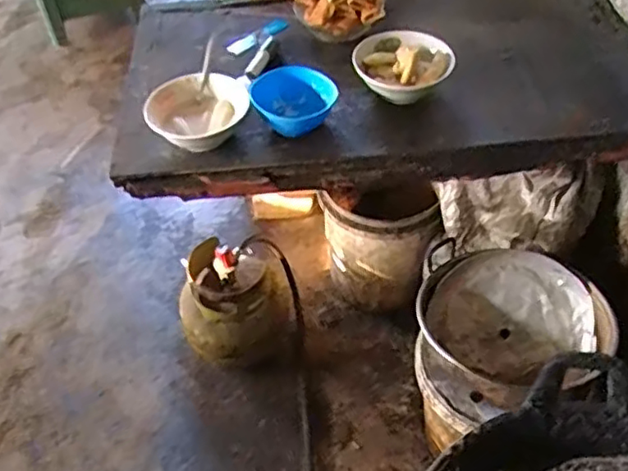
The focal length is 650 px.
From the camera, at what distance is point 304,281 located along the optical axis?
196.0cm

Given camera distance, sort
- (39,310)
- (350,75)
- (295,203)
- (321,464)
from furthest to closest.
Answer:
(295,203), (39,310), (321,464), (350,75)

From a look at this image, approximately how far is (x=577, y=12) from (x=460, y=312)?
0.693 meters

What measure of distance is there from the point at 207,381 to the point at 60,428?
39.4cm

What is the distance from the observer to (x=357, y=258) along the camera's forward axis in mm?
1685

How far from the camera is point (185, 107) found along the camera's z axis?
1.124m

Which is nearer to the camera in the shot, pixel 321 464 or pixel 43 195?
pixel 321 464

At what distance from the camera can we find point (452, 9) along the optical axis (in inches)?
54.67

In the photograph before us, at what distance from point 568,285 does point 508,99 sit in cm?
39.4

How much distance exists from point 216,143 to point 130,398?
949 mm

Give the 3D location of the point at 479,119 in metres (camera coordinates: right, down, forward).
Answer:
(0.284, -0.199, 1.107)

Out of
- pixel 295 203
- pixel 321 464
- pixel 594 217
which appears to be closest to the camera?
pixel 594 217

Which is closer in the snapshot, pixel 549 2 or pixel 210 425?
pixel 549 2

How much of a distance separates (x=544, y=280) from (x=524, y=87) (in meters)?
0.376

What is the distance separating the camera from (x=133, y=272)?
2060 millimetres

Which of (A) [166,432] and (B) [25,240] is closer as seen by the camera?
(A) [166,432]

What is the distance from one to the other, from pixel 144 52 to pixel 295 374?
2.890ft

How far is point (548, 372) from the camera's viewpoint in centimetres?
72.3

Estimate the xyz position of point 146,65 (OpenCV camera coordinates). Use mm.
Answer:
(-325, -330, 1253)

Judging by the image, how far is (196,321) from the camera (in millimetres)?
1616

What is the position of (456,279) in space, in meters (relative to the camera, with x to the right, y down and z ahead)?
(0.284, 0.088, 1.291)

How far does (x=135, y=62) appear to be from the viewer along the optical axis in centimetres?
124.8

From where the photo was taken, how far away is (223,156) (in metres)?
1.055
